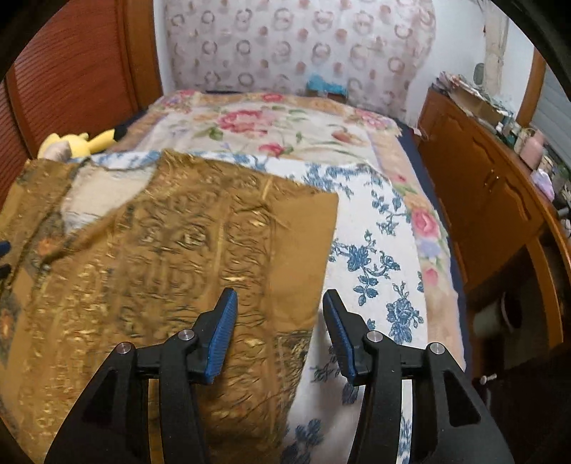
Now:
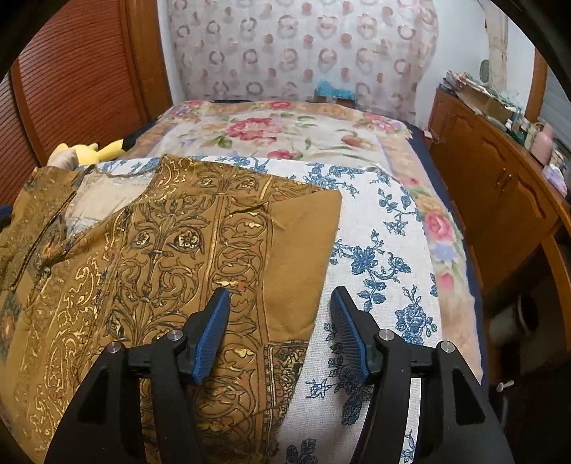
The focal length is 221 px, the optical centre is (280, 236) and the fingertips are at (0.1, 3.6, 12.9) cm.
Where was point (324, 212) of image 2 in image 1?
[322, 213]
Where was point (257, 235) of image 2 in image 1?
[261, 233]
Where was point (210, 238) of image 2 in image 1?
[216, 236]
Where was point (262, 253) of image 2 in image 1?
[267, 250]
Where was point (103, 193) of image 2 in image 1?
[101, 188]
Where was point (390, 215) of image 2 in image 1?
[382, 216]
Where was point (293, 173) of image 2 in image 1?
[292, 173]
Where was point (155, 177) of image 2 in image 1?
[155, 172]
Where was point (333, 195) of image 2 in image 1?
[331, 197]
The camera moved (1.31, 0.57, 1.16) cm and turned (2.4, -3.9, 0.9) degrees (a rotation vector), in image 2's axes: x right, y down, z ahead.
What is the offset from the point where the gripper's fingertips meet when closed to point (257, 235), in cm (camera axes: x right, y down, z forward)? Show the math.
Same point in image 1: (261, 233)
Lens distortion: small
Corrected for the turn = (261, 233) rotated by (-2.4, 3.9, -0.9) degrees = (276, 242)
Parallax in x = 276 − 257 = 19 px
Pixels from centre = 276 − 280 = -4 px
Depth = (focal length × move right − pixels from centre × move ahead) / parallax = (221 × 1.31 − (-4) × 1.16) / 19 = (289.51 − (-4.64)) / 19 = 294.15 / 19 = 15.5 cm
Right of the camera = (x − centre x) × depth / focal length = (257 − 280) × 15.5 / 221 = -1.6 cm
Down from the camera = (y − centre y) × depth / focal length = (235 − 236) × 15.5 / 221 = -0.1 cm
Offset = (right, down, depth) − fingertips = (-1.6, -0.1, 15.5) − (0.1, 3.6, 12.9) = (-1.7, -3.7, 2.6) cm
If I closed now, would that point be between the fingertips? no
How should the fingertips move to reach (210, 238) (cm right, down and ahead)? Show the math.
Same point in image 1: (216, 236)
Lens distortion: small
Corrected for the turn = (216, 236) rotated by (-2.4, 3.9, -0.9) degrees = (232, 246)
Parallax in x = 232 − 210 = 22 px
Pixels from centre = 232 − 280 = -48 px
Depth = (focal length × move right − pixels from centre × move ahead) / parallax = (221 × 1.31 − (-48) × 1.16) / 22 = (289.51 − (-55.68)) / 22 = 345.19 / 22 = 15.7 cm
Right of the camera = (x − centre x) × depth / focal length = (210 − 280) × 15.7 / 221 = -5.0 cm
Down from the camera = (y − centre y) × depth / focal length = (238 − 236) × 15.7 / 221 = 0.1 cm
Offset = (right, down, depth) − fingertips = (-5.0, 0.1, 15.7) − (0.1, 3.6, 12.9) = (-5.1, -3.5, 2.8) cm
If I closed now, would that point be between the fingertips? no
